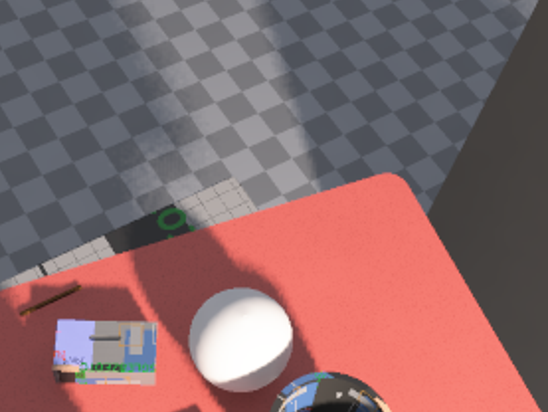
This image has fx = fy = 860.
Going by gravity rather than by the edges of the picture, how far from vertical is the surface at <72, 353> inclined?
Roughly 90 degrees.

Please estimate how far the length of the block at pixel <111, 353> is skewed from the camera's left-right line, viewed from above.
Roughly 2 degrees.

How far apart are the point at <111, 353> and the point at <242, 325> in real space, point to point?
Roughly 3.8 inches.

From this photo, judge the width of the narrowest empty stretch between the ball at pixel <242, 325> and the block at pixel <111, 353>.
Roughly 0.9 inches.

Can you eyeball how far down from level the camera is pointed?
Roughly 56 degrees.

